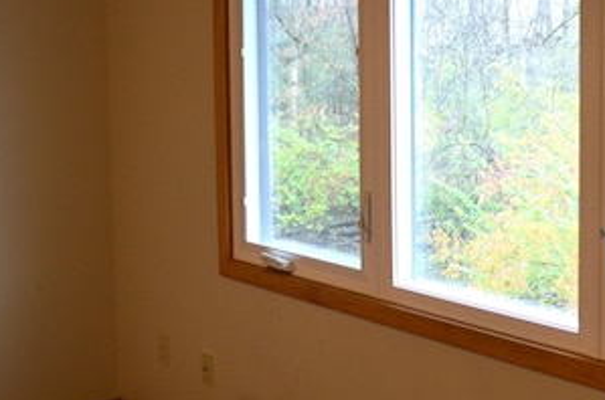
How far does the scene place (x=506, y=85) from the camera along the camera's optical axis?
6.33ft

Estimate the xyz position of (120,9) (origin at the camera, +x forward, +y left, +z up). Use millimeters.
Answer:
(3319, 714, 760)

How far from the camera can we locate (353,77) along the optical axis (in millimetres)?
2349

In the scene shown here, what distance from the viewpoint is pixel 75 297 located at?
348 cm

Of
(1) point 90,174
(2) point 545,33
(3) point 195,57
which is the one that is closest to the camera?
(2) point 545,33

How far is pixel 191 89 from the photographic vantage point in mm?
2966

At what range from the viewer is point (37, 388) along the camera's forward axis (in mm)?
3437

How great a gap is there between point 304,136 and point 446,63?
24.7 inches

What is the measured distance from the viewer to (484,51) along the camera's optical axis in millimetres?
1973

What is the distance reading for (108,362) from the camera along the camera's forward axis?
359 centimetres

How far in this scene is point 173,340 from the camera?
3.24 metres

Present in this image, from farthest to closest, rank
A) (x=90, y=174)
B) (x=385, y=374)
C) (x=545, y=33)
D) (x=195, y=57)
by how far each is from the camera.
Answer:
(x=90, y=174) → (x=195, y=57) → (x=385, y=374) → (x=545, y=33)

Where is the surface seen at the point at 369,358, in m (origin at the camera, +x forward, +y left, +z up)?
(2.34, -0.19, -0.44)

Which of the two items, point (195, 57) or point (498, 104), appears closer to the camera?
point (498, 104)

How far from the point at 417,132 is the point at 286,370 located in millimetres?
915

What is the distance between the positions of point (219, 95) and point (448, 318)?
1153 millimetres

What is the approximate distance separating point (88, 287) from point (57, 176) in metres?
0.47

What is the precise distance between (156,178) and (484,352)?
65.0 inches

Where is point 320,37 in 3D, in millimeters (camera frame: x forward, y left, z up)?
(2453, -55, 488)

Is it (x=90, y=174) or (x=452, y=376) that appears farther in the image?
(x=90, y=174)

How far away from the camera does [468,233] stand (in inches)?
82.5

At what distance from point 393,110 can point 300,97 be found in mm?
456
